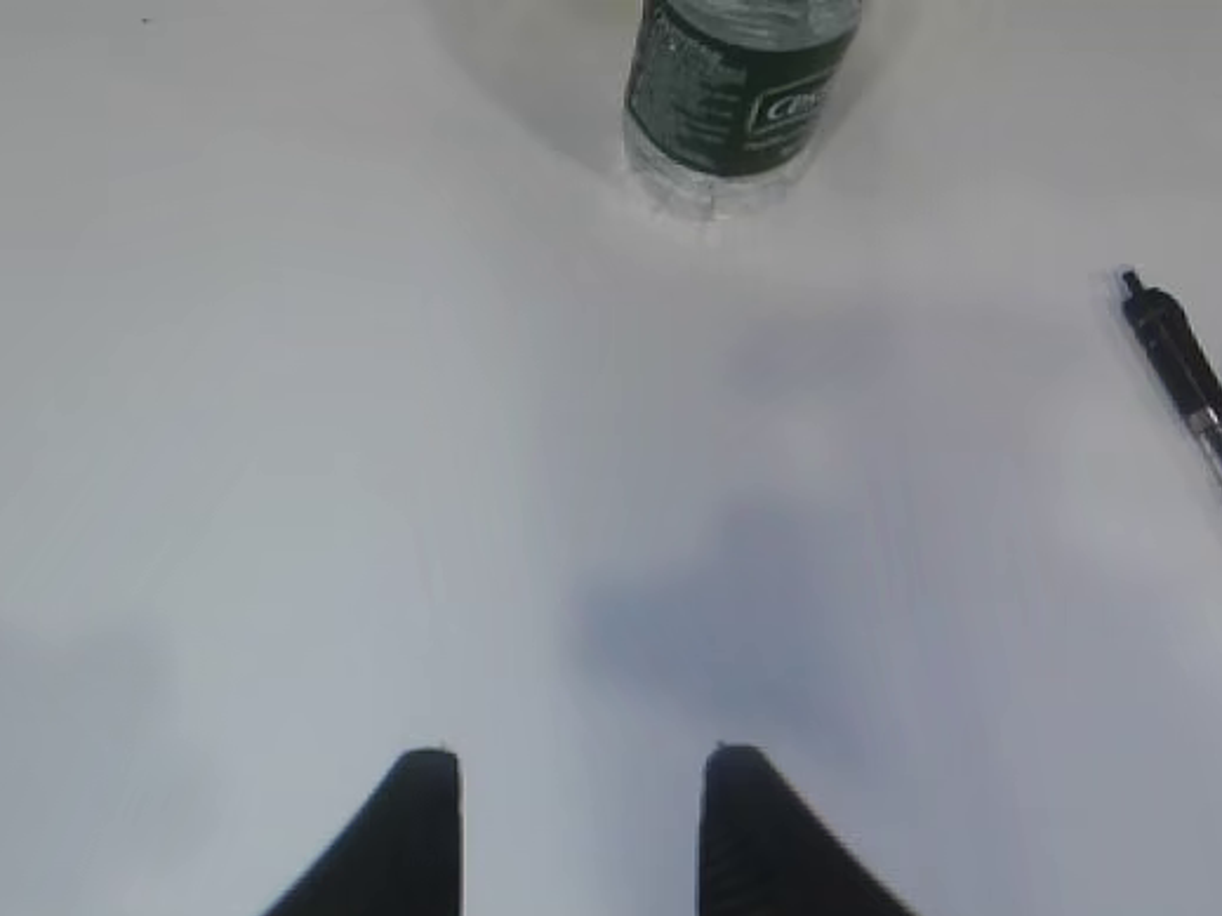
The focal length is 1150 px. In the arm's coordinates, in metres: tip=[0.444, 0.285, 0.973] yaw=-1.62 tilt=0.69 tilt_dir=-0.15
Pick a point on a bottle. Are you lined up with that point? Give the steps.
Bottle: pixel (731, 76)
Going straight down, the gripper lands at: (507, 876)
Offset right in the picture ≈ 0.050 m
Offset up in the picture ≈ 0.201 m
Picture right, in the arm's axes = (cos(yaw), sin(yaw)) = (cos(-1.62), sin(-1.62)) = (-0.049, -0.999)
Picture up, in the arm's axes = (-sin(yaw), cos(yaw)) = (0.999, -0.049)
Move = offset right · picture right + offset up · picture up = 0.050 · (-0.049, -0.999) + 0.201 · (0.999, -0.049) = (0.198, -0.060) m
New position = tip + move = (0.444, 0.285) + (0.198, -0.060) = (0.642, 0.225) m
Length of the move = √(0.198² + (-0.060)²) = 0.207 m
Lined up (within 0.02 m)? 0.207 ≥ 0.02, so no
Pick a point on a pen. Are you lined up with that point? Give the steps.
Pen: pixel (1159, 323)
Going straight down, the gripper lands at: (507, 876)
Offset right in the picture ≈ 0.200 m
Offset up in the picture ≈ 0.169 m
Picture right, in the arm's axes = (cos(yaw), sin(yaw)) = (cos(-1.62), sin(-1.62)) = (-0.049, -0.999)
Picture up, in the arm's axes = (-sin(yaw), cos(yaw)) = (0.999, -0.049)
Move = offset right · picture right + offset up · picture up = 0.200 · (-0.049, -0.999) + 0.169 · (0.999, -0.049) = (0.159, -0.208) m
New position = tip + move = (0.444, 0.285) + (0.159, -0.208) = (0.603, 0.077) m
Length of the move = √(0.159² + (-0.208)²) = 0.262 m
Lined up (within 0.02 m)? 0.262 ≥ 0.02, so no
